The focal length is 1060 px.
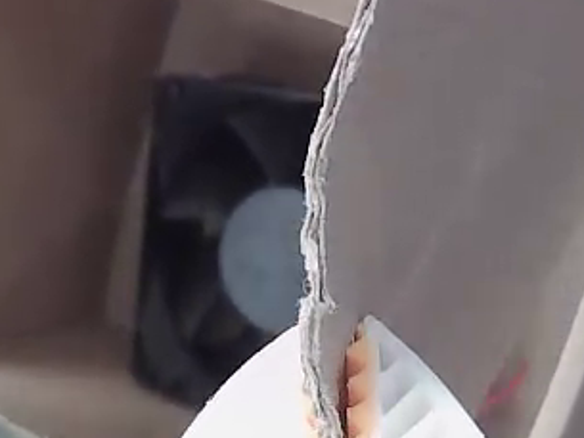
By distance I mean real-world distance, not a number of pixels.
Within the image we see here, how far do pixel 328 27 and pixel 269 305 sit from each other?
3.28 inches

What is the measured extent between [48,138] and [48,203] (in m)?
0.022

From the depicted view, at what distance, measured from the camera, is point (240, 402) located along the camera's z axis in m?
0.129

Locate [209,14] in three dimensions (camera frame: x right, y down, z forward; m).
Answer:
(-0.026, -0.064, 0.326)

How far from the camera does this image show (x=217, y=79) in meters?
0.327

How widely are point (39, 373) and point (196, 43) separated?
0.114m

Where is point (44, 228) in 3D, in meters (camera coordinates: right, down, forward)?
(-0.075, 0.003, 0.314)

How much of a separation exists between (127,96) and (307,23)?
61mm

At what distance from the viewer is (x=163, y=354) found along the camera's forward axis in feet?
1.048

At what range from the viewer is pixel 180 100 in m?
0.309

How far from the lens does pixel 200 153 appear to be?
31.1cm

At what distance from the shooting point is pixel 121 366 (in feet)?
1.080

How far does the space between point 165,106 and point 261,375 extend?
0.624 feet

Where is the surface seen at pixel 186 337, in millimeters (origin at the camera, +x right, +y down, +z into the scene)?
(-32, 36, 318)

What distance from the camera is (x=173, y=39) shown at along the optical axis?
33.2cm

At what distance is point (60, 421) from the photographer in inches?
11.17

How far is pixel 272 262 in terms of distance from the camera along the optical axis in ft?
0.992
